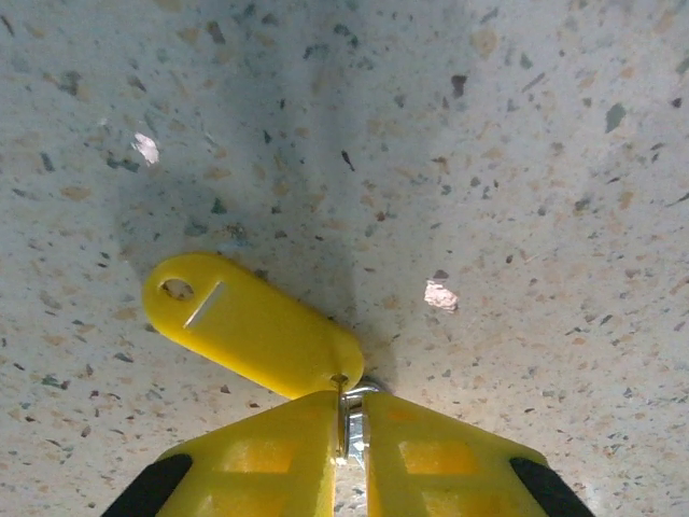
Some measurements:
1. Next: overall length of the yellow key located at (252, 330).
I make the yellow key located at (252, 330) about 4.9 cm.
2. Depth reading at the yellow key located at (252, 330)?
8.4 cm from the camera.
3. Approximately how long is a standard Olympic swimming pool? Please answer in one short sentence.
A standard Olympic swimming pool is 50 metres long.
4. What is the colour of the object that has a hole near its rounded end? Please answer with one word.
Yellow
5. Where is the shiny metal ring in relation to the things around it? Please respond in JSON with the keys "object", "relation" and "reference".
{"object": "metal ring", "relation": "between", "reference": "gripper jaws"}
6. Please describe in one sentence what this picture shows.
A gripper holds a plastic key tag by its metal ring above a speckled surface.
